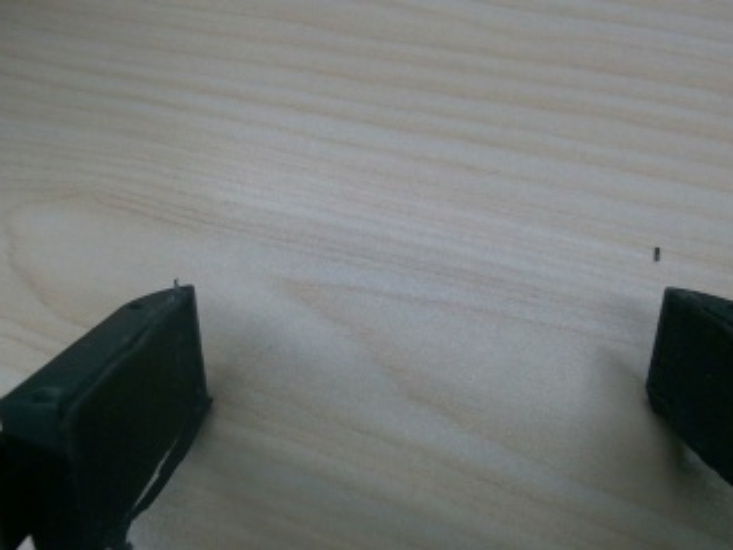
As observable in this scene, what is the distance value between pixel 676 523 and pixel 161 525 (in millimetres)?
90

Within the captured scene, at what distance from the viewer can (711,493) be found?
0.09m

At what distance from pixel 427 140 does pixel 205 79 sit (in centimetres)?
6.6

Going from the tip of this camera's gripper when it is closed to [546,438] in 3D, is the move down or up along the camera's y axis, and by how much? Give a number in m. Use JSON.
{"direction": "down", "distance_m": 0.024}

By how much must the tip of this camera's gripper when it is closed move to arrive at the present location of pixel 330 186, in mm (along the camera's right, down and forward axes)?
(-21, -28, 9)

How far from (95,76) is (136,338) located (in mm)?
110

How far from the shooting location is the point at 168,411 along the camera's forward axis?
0.243 ft

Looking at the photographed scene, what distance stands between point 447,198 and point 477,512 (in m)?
0.07

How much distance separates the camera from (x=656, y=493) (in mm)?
87

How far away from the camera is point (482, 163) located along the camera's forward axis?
0.404ft

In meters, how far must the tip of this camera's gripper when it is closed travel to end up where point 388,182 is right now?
0.03

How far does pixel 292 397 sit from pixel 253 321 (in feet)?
0.06

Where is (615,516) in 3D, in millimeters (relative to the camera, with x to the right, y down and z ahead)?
(44, 43, 86)

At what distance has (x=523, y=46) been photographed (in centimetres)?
14.3

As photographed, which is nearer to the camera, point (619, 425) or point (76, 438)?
point (76, 438)

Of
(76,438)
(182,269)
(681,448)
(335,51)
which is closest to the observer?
(76,438)

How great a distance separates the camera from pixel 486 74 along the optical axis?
138 mm

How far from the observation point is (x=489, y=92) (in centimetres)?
13.5

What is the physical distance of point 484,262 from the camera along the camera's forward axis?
4.35 inches

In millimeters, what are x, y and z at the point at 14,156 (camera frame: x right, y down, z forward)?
(-90, -30, 129)

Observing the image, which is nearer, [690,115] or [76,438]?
[76,438]

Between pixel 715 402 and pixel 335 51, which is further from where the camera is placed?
pixel 335 51

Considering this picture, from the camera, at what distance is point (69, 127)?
134 millimetres

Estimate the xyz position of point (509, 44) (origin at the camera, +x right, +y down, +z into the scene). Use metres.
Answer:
(0.042, -0.067, 0.144)

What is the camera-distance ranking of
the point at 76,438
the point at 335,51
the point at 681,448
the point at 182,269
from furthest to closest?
the point at 335,51, the point at 182,269, the point at 681,448, the point at 76,438

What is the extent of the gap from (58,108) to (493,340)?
129 millimetres

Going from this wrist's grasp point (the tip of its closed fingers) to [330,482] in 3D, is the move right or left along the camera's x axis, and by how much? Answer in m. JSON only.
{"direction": "left", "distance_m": 0.019}
